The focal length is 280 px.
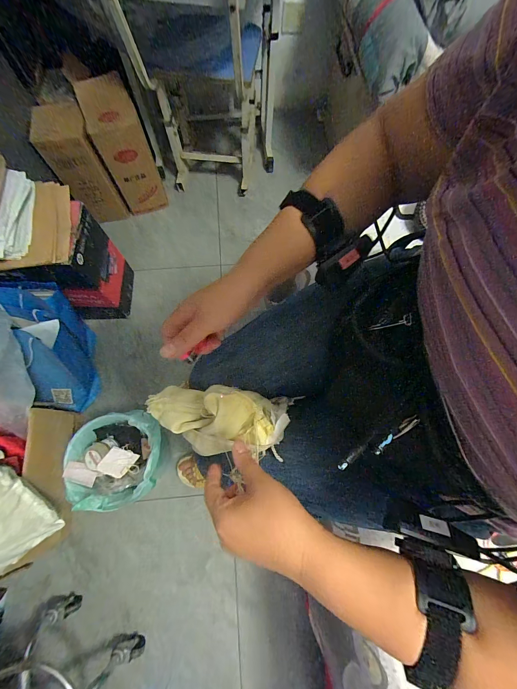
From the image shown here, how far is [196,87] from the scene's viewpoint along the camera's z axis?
3.482 feet

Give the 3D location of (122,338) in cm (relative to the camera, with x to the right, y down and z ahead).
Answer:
(-50.0, -2.2, 102.6)

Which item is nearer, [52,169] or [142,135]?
[52,169]

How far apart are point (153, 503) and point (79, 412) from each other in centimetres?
37.3

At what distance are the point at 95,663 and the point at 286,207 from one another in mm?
1177

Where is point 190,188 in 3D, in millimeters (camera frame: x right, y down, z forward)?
(-300, -691, 1240)

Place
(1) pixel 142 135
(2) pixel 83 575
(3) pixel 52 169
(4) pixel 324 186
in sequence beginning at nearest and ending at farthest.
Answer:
(4) pixel 324 186 → (2) pixel 83 575 → (3) pixel 52 169 → (1) pixel 142 135

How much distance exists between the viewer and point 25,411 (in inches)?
27.35

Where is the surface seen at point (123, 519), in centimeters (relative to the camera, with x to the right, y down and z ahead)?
(-40.5, 52.7, 84.0)

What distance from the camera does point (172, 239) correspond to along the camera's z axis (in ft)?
3.884

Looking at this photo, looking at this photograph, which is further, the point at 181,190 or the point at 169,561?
the point at 181,190

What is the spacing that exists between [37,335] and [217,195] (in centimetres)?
90.1

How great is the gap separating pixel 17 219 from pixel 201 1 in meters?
0.650

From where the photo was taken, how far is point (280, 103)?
1.280 meters

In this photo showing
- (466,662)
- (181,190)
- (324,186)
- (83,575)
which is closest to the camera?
(466,662)

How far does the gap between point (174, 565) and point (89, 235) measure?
99.2cm

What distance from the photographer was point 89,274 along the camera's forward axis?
0.840 metres

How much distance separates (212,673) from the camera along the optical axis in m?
0.750

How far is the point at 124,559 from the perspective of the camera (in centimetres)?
82.3

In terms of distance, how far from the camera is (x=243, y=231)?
4.032 feet

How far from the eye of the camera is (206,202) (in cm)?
123.6

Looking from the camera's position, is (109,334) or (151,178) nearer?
(109,334)

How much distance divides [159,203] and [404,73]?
956mm
